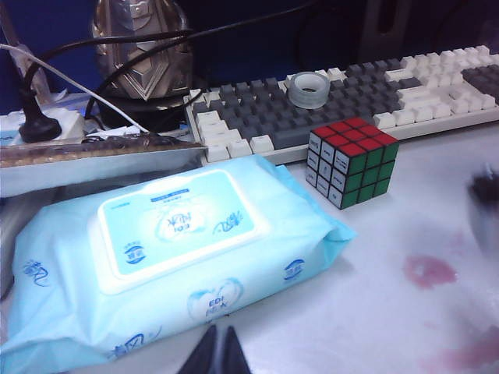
(1) What's the depth to the keyboard at (418, 95)? No need to be exact.
Solution: 0.41 m
(2) Figure out whether the tape roll at (307, 95) lies left or right of the hand.
Solution: right
(3) Right or left: which way to slide the gripper toward the keyboard at (418, 95)?
Solution: right
(4) Is the tape roll at (307, 95) beyond where the jaws end up after a 0.6 m advance along their pointing direction? (yes/no)
Solution: no
